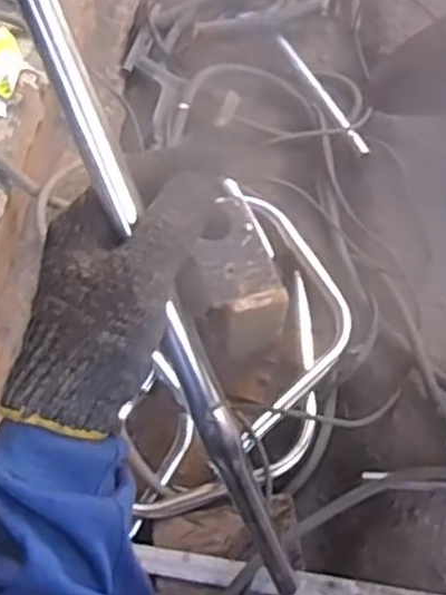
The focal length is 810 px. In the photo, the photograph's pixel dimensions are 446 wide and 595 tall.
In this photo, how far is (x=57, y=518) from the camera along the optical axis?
0.365m

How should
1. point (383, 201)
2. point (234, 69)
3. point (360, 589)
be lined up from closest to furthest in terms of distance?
point (360, 589)
point (383, 201)
point (234, 69)

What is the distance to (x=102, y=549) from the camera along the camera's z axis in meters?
0.375

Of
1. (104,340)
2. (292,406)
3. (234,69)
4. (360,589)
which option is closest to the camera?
(104,340)

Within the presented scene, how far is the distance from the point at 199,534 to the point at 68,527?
50.2 cm

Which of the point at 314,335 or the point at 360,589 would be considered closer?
the point at 360,589

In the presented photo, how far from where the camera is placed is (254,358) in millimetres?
933

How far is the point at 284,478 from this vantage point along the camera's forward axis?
0.892m

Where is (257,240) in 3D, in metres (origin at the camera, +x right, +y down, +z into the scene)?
(0.038, -0.065, 0.901)

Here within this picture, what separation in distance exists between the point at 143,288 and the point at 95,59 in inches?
33.54

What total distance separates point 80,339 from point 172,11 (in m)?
0.943

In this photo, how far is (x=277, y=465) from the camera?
0.860m

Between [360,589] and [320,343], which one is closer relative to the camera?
[360,589]

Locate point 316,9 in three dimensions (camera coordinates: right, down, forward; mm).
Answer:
(140, -432, 1174)

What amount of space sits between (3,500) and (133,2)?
100.9 centimetres

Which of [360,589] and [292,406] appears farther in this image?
[292,406]

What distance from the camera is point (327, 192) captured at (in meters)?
1.036

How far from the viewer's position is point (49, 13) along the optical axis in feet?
1.193

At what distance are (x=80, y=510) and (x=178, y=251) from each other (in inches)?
4.90

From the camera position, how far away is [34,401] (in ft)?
1.208

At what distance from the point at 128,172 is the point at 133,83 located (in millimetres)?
821

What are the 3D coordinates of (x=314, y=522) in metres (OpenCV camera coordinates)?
(0.094, 0.227, 0.839)

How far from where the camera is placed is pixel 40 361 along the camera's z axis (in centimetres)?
37.3
